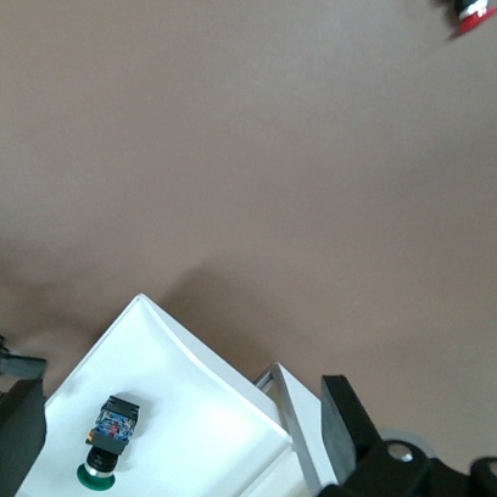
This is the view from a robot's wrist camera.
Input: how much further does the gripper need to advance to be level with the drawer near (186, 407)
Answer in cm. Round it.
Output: I'd say 28 cm.
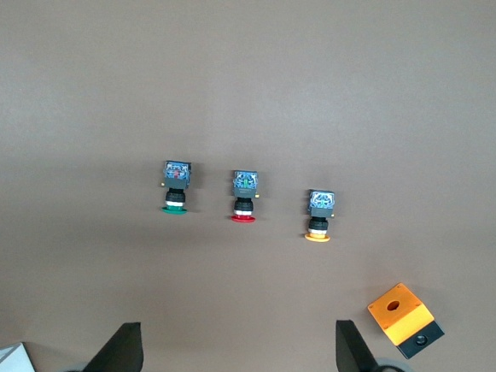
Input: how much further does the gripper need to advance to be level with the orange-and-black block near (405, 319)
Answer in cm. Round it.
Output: I'd say 31 cm.
